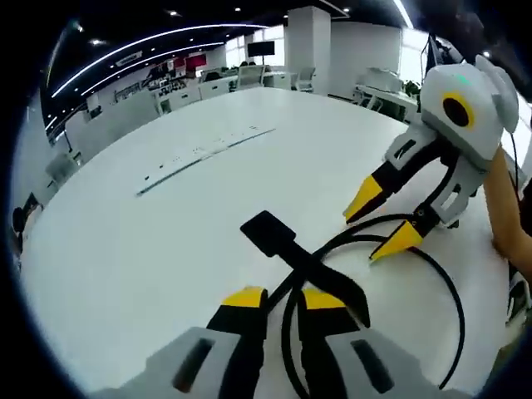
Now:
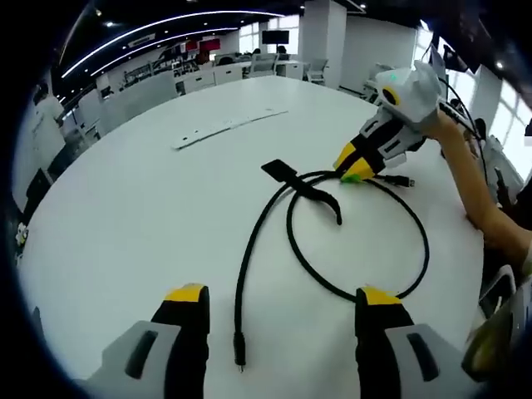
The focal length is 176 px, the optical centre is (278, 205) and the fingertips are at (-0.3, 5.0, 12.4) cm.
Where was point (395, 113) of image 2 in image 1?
[448, 135]
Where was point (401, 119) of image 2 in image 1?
[459, 147]
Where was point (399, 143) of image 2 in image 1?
[460, 190]
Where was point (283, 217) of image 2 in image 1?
[278, 326]
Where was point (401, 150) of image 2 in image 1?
[463, 202]
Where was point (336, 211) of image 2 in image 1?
[361, 309]
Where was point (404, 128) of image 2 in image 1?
[461, 162]
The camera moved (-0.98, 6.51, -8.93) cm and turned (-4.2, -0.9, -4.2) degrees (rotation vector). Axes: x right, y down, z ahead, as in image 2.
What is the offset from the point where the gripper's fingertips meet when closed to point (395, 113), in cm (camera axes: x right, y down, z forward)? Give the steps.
Same point in image 1: (448, 135)
Lens distortion: too large to triangulate
Estimated depth ≈ 16.9 cm
Right of the camera ≈ 15.3 cm
Down from the camera ≈ -12.0 cm
Offset = (right, down, depth) - fingertips = (15.3, -12.0, 16.9) - (-0.3, 5.0, 12.4) = (15.6, -17.0, 4.5) cm
If I closed now, would that point be between the fingertips? no
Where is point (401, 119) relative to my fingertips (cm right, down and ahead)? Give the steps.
Same point in image 1: (459, 147)
Lens distortion: too large to triangulate
Estimated depth ≈ 16.4 cm
Right of the camera ≈ 15.8 cm
Down from the camera ≈ -11.0 cm
Offset = (right, down, depth) - fingertips = (15.8, -11.0, 16.4) - (-0.3, 5.0, 12.4) = (16.1, -16.0, 4.0) cm
If I closed now, would that point be between the fingertips? no
